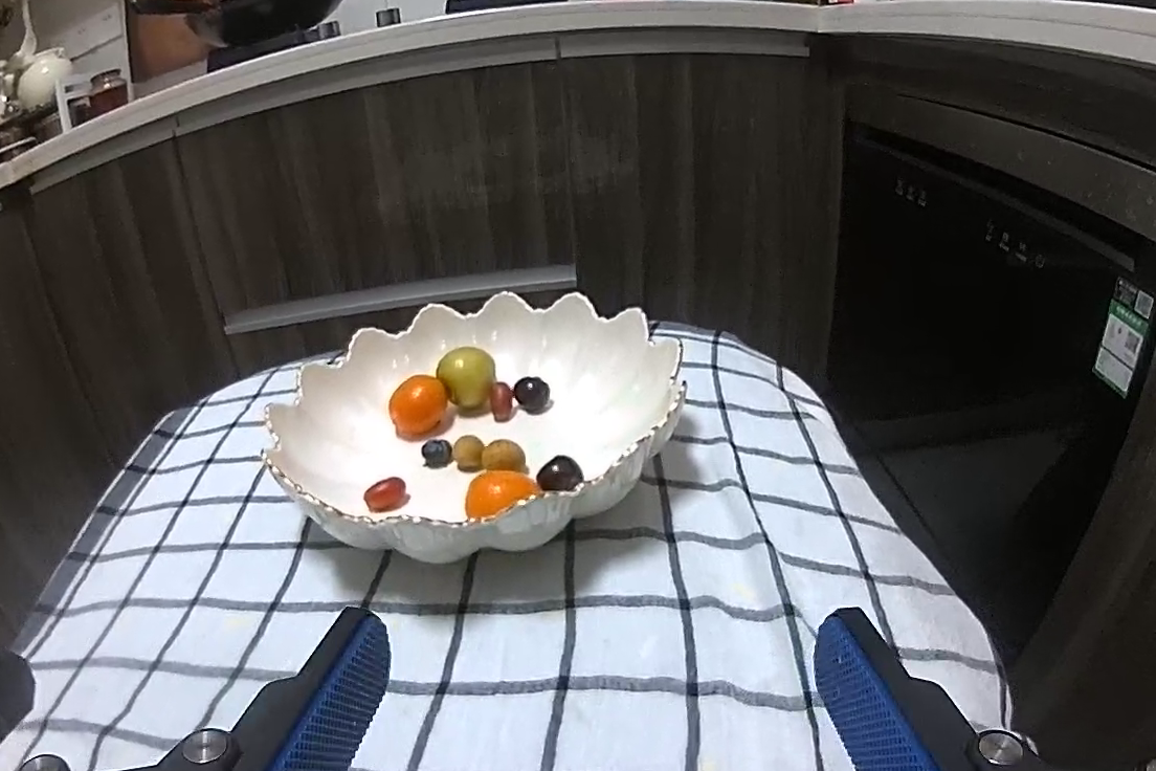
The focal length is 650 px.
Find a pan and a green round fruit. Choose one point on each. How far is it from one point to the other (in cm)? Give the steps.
Pan: pixel (252, 17), depth ≈ 80.4 cm
Green round fruit: pixel (467, 371), depth ≈ 47.2 cm
Gap in the image plane ≈ 81.9 cm
Depth gap = 80.4 − 47.2 = 33.2 cm
Straight-line distance = √(gap in the image plane² + depth gap²) = √(81.9² + 33.2²) = 88.4 cm
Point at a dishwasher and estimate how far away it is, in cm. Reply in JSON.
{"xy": [1002, 258], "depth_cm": 51.3}
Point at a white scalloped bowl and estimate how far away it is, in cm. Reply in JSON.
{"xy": [619, 395], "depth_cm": 46.1}
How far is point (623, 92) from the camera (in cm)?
79.3
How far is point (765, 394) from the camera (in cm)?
47.9
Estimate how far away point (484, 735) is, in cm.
26.6
